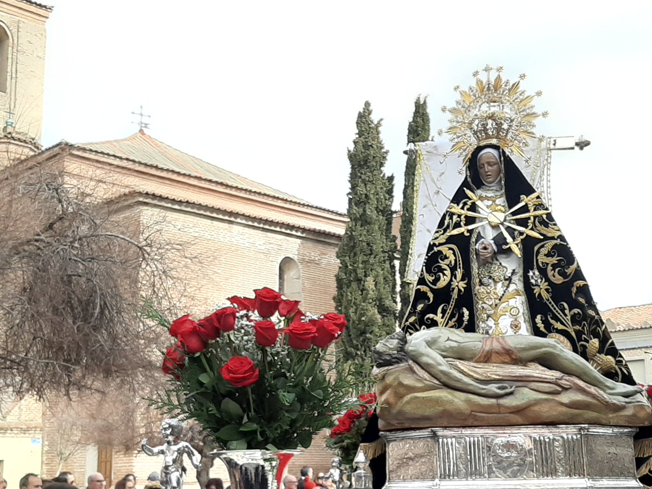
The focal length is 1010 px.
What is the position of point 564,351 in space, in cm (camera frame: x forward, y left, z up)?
(666, -158, -71)

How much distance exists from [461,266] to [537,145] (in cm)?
127

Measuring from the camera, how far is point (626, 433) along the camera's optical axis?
654 cm

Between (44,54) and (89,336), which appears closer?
(89,336)

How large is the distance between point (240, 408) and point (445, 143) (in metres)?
3.18

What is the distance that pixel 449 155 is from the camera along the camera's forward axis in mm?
8125

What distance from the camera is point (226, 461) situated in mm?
5395

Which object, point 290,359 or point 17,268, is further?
point 17,268

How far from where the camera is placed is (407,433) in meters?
6.46

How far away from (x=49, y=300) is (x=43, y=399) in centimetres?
218

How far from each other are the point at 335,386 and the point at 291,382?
32 centimetres

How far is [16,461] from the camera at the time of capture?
27721mm

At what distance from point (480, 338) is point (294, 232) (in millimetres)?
27338

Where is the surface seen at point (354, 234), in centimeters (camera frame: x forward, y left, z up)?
(2967, -82, 27)

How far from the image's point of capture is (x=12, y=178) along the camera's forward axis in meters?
14.3

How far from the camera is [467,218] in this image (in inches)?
302

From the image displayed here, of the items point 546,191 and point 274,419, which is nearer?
point 274,419

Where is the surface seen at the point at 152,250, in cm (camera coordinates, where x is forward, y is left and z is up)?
(1502, 256, -9)

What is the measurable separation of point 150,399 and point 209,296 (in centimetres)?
2316

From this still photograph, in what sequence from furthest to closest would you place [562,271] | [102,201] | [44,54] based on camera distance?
[44,54] > [102,201] > [562,271]

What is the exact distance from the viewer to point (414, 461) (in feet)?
21.0

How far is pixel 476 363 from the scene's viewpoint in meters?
6.58

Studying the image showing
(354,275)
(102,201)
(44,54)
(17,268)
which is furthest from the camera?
(44,54)
